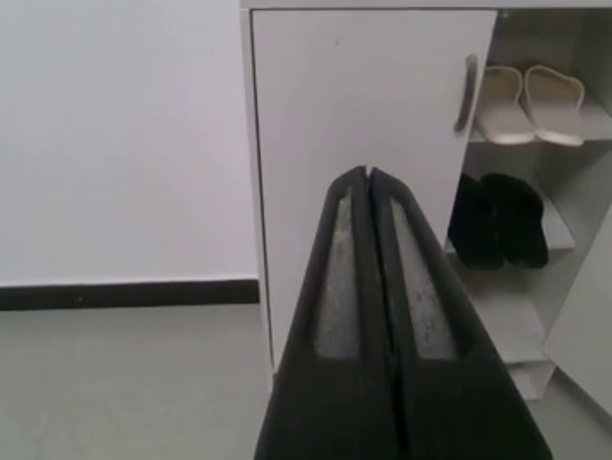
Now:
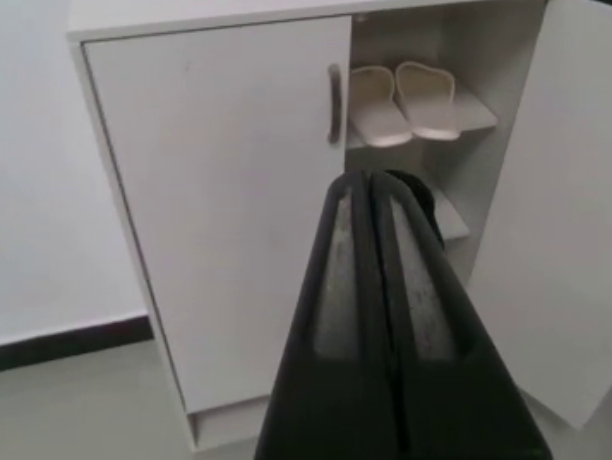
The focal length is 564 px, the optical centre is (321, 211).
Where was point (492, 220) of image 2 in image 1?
[604, 234]
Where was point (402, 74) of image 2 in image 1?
[530, 77]
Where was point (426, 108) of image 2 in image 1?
[551, 113]
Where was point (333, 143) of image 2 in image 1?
[458, 132]
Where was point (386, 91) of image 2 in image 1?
[513, 92]
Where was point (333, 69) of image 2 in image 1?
[471, 60]
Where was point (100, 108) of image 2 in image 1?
[256, 72]
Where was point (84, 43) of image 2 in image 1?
[253, 11]
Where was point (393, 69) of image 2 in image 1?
[523, 71]
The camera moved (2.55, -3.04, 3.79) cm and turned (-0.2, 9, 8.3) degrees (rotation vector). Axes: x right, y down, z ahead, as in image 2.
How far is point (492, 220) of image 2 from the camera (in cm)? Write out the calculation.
In image 1: (604, 234)
Lens distortion: small
Without the rotation = (604, 234) rotated by (0.2, -9, -8.3) degrees = (501, 198)
Disparity in y = 198 - 220 = -22 px
Pixels from centre = 198 - 211 = -13 px
Depth = (focal length × move down - pixels from centre × move ahead) / disparity = (564 × (-3.04) - (-13) × 3.79) / (-22) = (-1714.56 - (-49.27)) / (-22) = -1665.29 / (-22) = 75.7 cm
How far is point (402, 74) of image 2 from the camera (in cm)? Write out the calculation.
In image 1: (530, 77)
Lens distortion: small
Without the rotation = (530, 77) rotated by (0.2, -9, -8.3) degrees = (414, 59)
Disparity in y = 59 - 74 = -15 px
Pixels from centre = 59 - 211 = -152 px
Depth = (focal length × move down - pixels from centre × move ahead) / disparity = (564 × (-3.04) - (-152) × 3.79) / (-15) = (-1714.56 - (-576.08)) / (-15) = -1138.48 / (-15) = 75.9 cm
